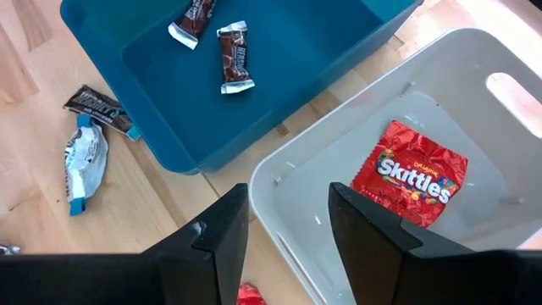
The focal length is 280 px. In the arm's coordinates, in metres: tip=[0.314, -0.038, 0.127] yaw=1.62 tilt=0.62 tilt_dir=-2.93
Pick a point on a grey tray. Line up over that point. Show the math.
Grey tray: at (474, 93)
Spot straight below the gripper: (299, 210)
Offset right in the image ≈ 0.138 m
Offset up in the image ≈ 0.087 m
Image right, in the arm's axes = (cos(yaw), sin(yaw)) = (cos(1.62), sin(1.62)) = (-0.049, 0.999)
Image up, in the arm's axes = (-sin(yaw), cos(yaw)) = (-0.999, -0.049)
Move = offset right · image right + offset up · image up = 0.138 · (-0.049, 0.999) + 0.087 · (-0.999, -0.049) = (-0.094, 0.134) m
Goal = tip + move = (0.314, -0.038) + (-0.094, 0.134) = (0.220, 0.096) m
Length of the move = √((-0.094)² + 0.134²) = 0.164 m
Lined up before the move (within 0.02 m)? 0.164 ≥ 0.02, so no
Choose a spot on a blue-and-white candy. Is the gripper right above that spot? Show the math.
Blue-and-white candy: at (89, 140)
Spot straight below the gripper: (299, 210)
Offset right in the image ≈ -0.190 m
Offset up in the image ≈ 0.062 m
Image right, in the arm's axes = (cos(yaw), sin(yaw)) = (cos(1.62), sin(1.62)) = (-0.049, 0.999)
Image up, in the arm's axes = (-sin(yaw), cos(yaw)) = (-0.999, -0.049)
Move = offset right · image right + offset up · image up = -0.190 · (-0.049, 0.999) + 0.062 · (-0.999, -0.049) = (-0.053, -0.193) m
Goal = tip + move = (0.314, -0.038) + (-0.053, -0.193) = (0.261, -0.231) m
Length of the move = √((-0.053)² + (-0.193)²) = 0.200 m
Lined up (within 0.02 m)? 0.200 ≥ 0.02, so no
